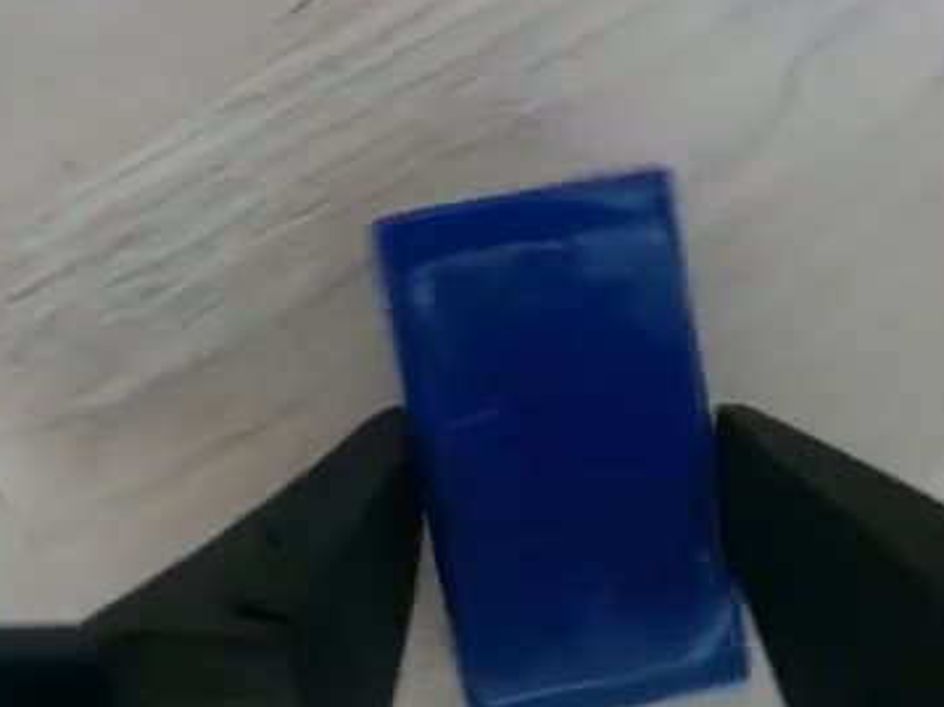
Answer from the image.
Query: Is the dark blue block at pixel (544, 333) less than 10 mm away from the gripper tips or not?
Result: no
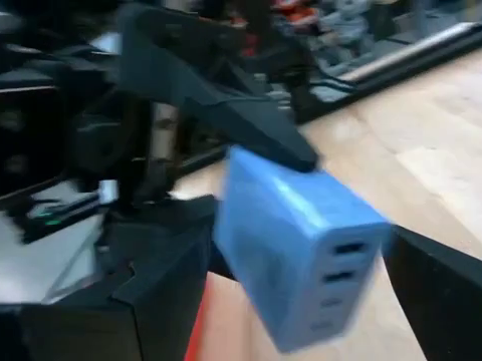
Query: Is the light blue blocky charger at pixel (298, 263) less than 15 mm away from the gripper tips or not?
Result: no
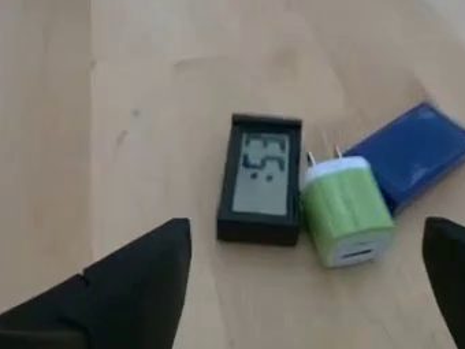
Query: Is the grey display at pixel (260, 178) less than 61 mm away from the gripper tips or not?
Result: no
